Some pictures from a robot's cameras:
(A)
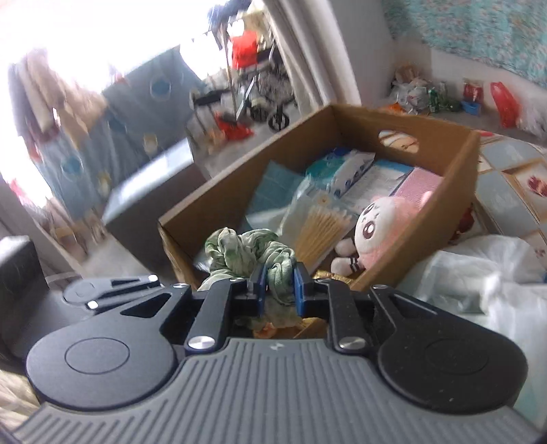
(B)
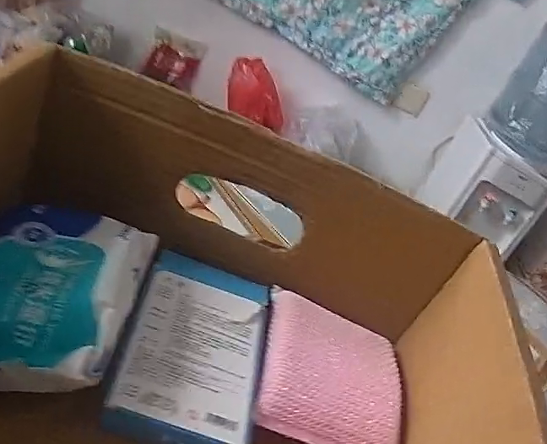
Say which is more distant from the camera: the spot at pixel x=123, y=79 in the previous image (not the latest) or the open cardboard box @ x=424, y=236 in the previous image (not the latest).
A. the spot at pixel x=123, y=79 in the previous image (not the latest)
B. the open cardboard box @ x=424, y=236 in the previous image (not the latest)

A

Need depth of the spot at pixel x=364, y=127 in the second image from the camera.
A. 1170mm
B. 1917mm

B

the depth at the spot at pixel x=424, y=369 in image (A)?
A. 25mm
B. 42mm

B

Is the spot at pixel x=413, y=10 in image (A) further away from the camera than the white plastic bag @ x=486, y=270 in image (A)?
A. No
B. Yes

B

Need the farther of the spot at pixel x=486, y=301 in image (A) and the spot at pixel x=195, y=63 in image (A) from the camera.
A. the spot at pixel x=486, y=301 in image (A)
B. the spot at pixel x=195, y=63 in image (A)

B

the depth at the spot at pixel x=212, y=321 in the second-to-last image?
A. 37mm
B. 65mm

B

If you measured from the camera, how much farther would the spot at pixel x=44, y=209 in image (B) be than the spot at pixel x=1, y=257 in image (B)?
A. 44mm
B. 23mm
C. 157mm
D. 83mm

A

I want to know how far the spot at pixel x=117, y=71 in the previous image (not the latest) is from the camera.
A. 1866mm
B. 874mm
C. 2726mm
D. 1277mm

A

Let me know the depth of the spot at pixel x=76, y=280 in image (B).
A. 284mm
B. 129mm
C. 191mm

A

